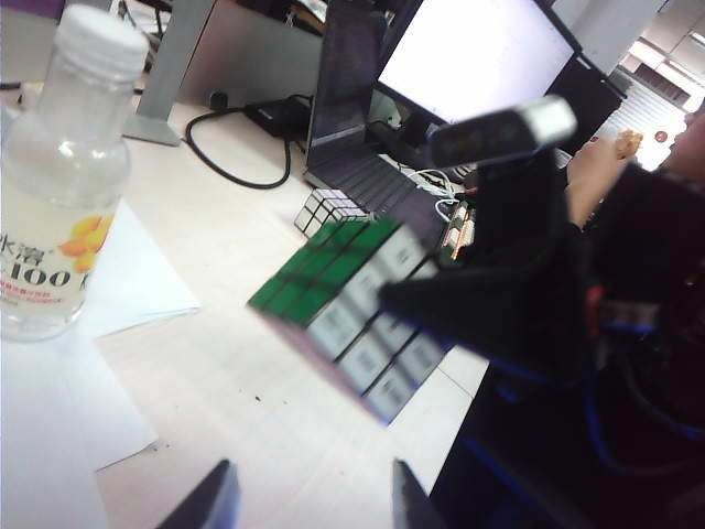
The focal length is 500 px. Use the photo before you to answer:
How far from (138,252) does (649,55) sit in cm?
576.8

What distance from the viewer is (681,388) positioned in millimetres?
277

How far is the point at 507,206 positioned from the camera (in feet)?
0.834

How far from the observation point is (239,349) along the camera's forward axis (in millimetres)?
416

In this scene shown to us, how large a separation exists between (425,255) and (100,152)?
0.191m

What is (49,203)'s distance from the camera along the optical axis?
0.267 m

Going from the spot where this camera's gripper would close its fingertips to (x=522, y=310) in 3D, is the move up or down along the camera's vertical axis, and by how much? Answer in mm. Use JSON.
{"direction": "up", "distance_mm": 20}

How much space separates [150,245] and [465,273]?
35.5 centimetres

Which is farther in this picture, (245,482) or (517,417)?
(517,417)

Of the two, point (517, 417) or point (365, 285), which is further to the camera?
point (517, 417)

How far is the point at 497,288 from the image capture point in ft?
0.654

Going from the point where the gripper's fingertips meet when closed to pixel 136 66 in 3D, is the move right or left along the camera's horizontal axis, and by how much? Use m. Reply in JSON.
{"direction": "left", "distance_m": 0.106}

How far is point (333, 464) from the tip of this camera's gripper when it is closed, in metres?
0.303

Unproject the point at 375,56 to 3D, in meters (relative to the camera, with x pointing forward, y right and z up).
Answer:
(1.011, 0.026, 0.422)

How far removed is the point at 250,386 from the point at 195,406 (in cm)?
5.1

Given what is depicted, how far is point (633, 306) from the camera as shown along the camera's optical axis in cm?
19.2

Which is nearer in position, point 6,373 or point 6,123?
point 6,373

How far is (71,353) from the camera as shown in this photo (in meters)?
0.329

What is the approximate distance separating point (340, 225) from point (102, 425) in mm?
206

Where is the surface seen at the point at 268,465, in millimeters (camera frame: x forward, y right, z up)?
(345, -65, -137)

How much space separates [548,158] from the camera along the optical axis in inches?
9.31

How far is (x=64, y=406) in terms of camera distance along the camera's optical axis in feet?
0.981

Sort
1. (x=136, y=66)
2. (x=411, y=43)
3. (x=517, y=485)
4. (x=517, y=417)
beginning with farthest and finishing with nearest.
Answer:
(x=411, y=43), (x=517, y=417), (x=517, y=485), (x=136, y=66)

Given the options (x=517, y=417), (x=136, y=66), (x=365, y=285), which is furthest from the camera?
(x=517, y=417)

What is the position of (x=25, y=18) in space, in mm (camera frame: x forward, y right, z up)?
(497, -336, 248)

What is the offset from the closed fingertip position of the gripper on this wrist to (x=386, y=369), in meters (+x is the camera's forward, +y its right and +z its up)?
(0.091, 0.018, -0.001)

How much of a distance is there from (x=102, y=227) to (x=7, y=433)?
0.122 metres
